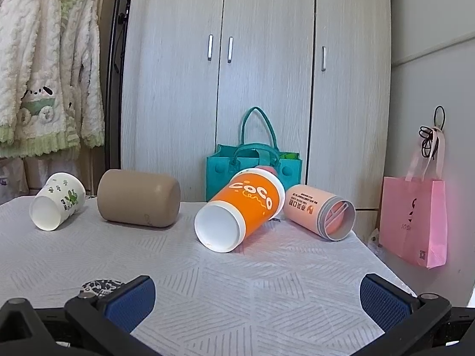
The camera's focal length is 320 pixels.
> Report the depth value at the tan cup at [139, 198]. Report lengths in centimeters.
39.6 cm
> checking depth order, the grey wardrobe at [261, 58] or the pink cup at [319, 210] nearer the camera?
the pink cup
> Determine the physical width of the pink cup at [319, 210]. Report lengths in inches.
2.3 in
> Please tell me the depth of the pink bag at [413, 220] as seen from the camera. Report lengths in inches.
35.4 in
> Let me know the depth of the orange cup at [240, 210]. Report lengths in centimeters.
35.7 cm
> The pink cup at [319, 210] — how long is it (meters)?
0.107 m
